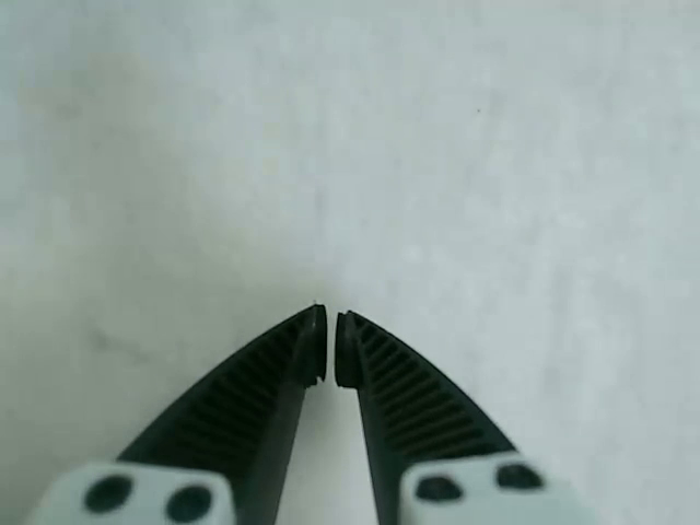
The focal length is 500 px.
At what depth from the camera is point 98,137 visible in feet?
0.473

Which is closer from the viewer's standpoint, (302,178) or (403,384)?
(403,384)

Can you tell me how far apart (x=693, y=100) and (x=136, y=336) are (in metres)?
0.170

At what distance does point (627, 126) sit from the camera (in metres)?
0.139

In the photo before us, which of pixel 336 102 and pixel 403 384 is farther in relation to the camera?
pixel 336 102

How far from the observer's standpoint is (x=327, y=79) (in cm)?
14.4

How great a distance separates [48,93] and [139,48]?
1.18 inches

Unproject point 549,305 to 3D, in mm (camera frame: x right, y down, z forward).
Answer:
(56, 14, 136)

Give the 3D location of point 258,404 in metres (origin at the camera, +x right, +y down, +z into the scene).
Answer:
(-0.017, 0.029, 0.097)

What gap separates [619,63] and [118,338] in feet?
0.529

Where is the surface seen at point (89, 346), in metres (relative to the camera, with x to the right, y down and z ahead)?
(-0.071, 0.026, 0.140)

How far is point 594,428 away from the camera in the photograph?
132 mm

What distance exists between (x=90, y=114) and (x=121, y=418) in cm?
8.8

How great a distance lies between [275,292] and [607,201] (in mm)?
95

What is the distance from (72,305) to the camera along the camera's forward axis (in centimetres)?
14.1

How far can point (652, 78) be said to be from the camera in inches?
5.53

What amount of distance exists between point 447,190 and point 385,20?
5.3 centimetres

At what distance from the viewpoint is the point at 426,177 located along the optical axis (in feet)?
0.459

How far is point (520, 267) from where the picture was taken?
0.137m

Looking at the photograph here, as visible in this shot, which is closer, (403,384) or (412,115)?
(403,384)

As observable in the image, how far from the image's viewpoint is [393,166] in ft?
0.461
